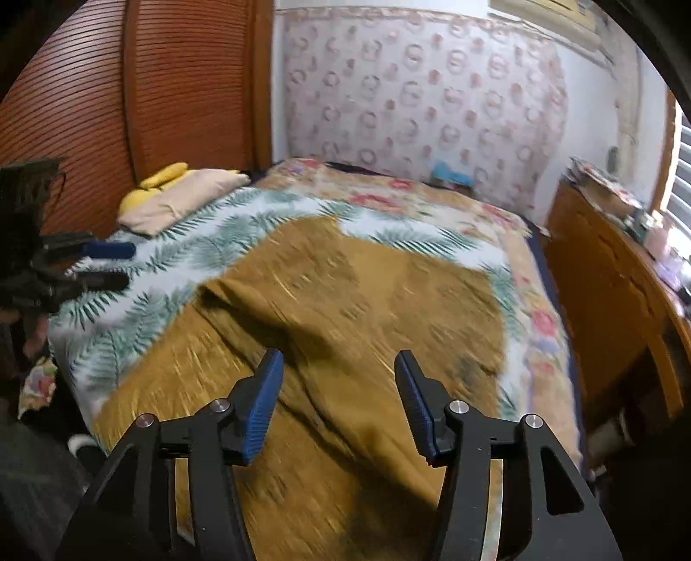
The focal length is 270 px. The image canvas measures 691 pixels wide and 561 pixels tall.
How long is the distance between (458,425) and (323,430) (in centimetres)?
10.8

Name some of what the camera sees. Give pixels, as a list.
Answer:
- slatted wooden wall [130,108]
- garment [346,302]

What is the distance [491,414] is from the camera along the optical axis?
167 mm

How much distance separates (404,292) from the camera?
0.922 feet

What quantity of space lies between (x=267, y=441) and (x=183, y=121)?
1.205 meters

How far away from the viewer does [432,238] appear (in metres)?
0.383

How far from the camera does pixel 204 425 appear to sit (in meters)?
0.063

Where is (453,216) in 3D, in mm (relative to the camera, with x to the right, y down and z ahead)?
(522, -318, 1101)

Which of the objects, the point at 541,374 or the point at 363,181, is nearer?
the point at 541,374

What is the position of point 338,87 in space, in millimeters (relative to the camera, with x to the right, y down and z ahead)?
(2, -1579, 1681)

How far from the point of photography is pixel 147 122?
66.2 cm

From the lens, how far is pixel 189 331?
0.197m

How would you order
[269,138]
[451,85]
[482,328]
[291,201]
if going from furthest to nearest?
[269,138], [451,85], [291,201], [482,328]

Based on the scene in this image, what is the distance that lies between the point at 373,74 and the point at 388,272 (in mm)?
2014

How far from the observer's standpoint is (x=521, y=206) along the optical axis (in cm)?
166.1

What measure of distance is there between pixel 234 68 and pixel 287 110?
1131 millimetres

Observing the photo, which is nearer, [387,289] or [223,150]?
[387,289]

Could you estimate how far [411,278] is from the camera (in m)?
0.301
